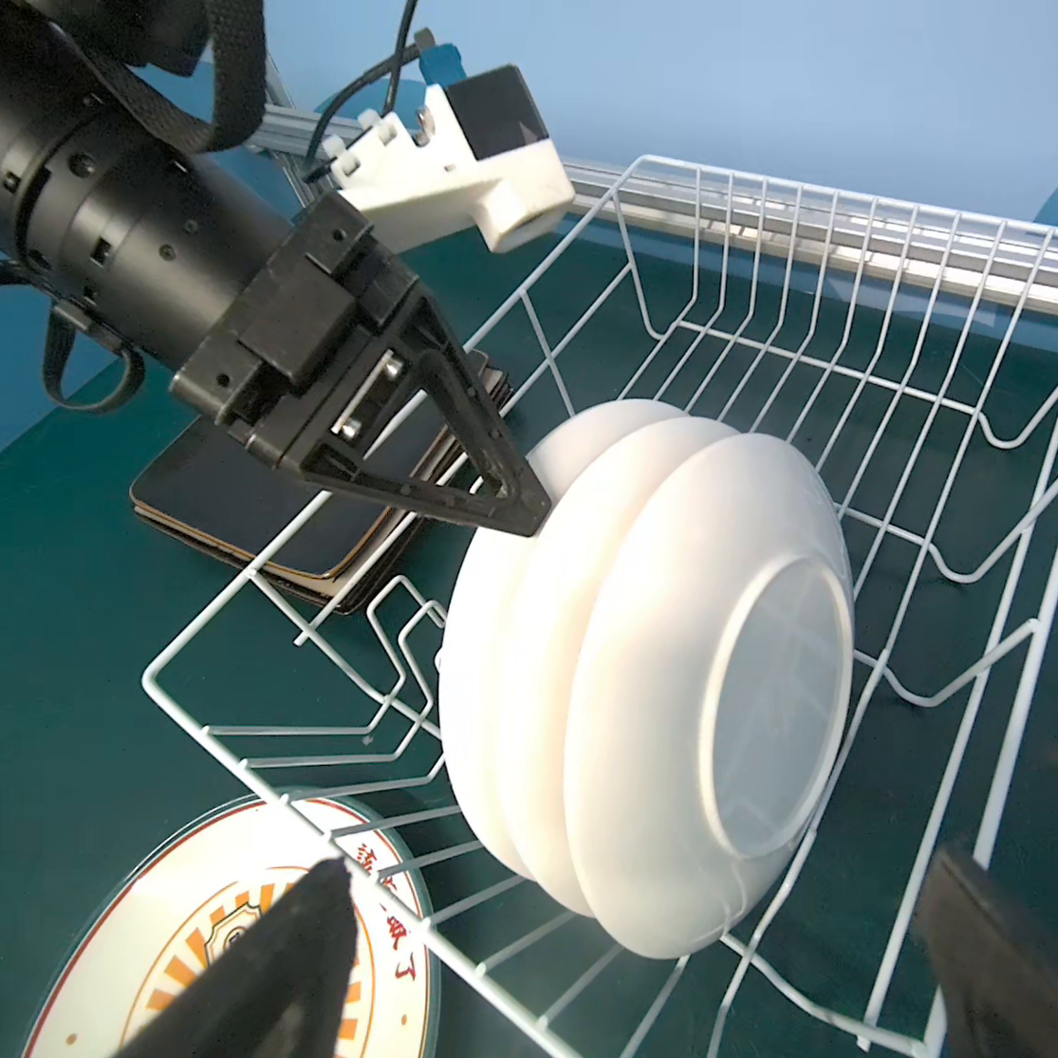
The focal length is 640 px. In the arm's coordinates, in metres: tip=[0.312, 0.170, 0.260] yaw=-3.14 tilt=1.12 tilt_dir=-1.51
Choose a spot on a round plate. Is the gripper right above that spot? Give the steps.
Round plate: at (213, 880)
Where the gripper would land: (692, 1008)
Error right in the image ≈ -0.250 m
Error up in the image ≈ 0.050 m
Image right, in the arm's axes = (cos(yaw), sin(yaw)) = (cos(-3.14), sin(-3.14)) = (-1.000, -0.002)
Image up, in the arm's axes = (-sin(yaw), cos(yaw)) = (0.002, -1.000)
Move = error right · image right + error up · image up = -0.250 · (-1.000, -0.002) + 0.050 · (0.002, -1.000) = (0.250, -0.050) m
New position = tip + move = (0.312, 0.170) + (0.250, -0.050) = (0.562, 0.120) m
Length of the move = √(0.250² + (-0.050)²) = 0.255 m
Lined up (within 0.02 m)? 0.255 ≥ 0.02, so no
